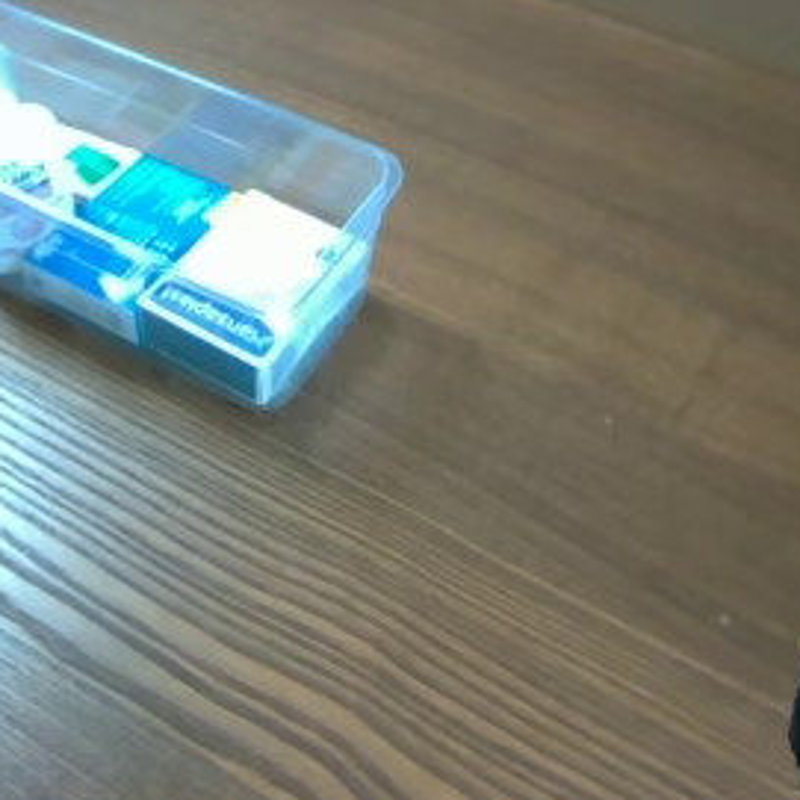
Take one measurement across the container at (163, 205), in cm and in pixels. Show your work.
Physical size ~ 15.4 cm
Edges: (39, 301), (139, 55)
Apparent size = sqrt((139 - 39)**2 + (301 - 55)**2) = 266 px
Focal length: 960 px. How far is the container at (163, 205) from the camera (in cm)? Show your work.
Depth = focal length * physical size / apparent size = 960 * 15.4 / 266 = 55.6 cm
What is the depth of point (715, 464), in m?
0.51
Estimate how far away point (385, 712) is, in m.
0.41
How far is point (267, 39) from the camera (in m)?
0.75
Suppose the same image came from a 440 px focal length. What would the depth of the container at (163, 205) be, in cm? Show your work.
Depth = focal length * physical size / apparent size = 440 * 15.4 / 266 = 25.5 cm
